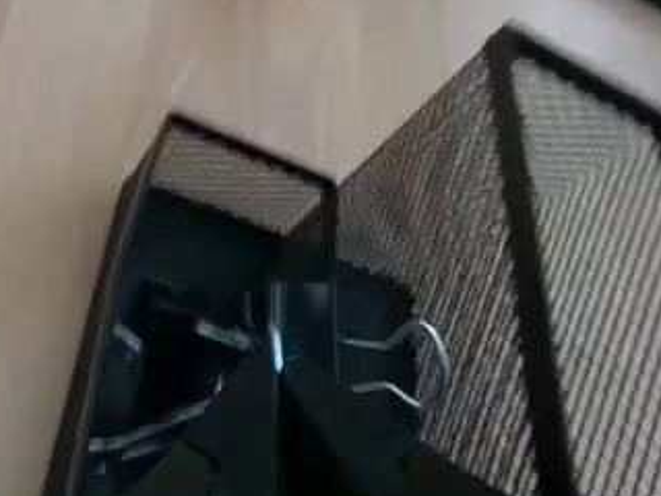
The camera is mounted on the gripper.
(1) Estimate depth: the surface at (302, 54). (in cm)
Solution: 27.6 cm
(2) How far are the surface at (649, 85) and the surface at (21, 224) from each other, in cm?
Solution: 40.4 cm
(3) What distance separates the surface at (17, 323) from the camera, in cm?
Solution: 15.8 cm
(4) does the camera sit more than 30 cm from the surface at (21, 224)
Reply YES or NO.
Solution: NO
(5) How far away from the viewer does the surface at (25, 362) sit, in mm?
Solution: 155 mm
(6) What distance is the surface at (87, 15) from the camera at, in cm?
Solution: 22.0 cm
